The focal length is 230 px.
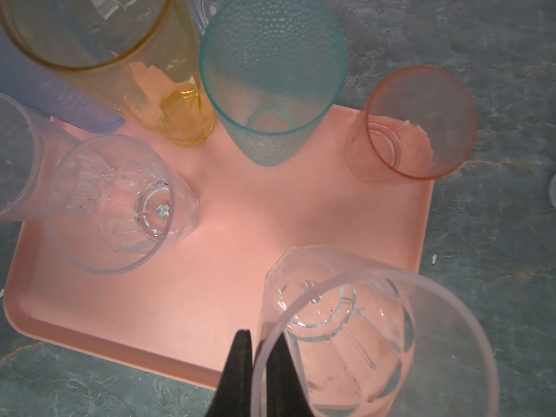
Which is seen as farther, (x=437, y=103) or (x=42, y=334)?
(x=42, y=334)

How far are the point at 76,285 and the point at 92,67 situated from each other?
220mm

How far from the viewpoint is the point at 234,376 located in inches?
2.65

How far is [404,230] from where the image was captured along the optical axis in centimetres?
24.0

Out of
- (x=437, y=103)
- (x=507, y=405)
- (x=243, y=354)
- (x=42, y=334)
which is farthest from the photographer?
(x=507, y=405)

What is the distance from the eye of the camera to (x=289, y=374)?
0.226 feet

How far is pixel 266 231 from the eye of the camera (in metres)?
0.233

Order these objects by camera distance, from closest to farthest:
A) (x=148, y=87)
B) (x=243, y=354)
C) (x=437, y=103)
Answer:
(x=243, y=354) < (x=148, y=87) < (x=437, y=103)

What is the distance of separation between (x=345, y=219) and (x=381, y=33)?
18.8cm

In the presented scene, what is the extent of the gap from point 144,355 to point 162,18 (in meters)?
0.257

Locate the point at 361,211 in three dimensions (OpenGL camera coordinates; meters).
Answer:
(0.080, -0.002, -0.239)

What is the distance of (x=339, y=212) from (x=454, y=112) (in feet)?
0.367

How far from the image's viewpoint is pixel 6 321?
0.708 feet

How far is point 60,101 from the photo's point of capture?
0.535 feet

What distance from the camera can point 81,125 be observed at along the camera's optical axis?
20.2 centimetres

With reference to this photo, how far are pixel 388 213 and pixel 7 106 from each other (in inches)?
12.51

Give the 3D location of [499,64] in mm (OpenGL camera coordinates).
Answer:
(225, 138, -260)

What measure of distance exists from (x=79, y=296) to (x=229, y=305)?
0.153 m

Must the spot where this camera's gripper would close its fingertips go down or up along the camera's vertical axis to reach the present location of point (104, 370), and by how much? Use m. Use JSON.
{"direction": "down", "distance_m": 0.102}

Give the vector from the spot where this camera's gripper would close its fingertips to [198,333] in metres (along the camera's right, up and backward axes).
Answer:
(-0.069, -0.065, -0.130)

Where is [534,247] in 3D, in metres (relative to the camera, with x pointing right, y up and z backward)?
(0.247, -0.035, -0.251)

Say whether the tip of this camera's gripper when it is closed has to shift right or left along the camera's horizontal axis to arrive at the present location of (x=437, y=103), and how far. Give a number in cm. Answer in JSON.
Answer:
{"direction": "right", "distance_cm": 12.6}

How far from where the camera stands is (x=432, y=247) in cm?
24.5

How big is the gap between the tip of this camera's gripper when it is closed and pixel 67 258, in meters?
0.131

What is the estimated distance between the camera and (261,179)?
236 millimetres

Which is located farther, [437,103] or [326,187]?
[326,187]
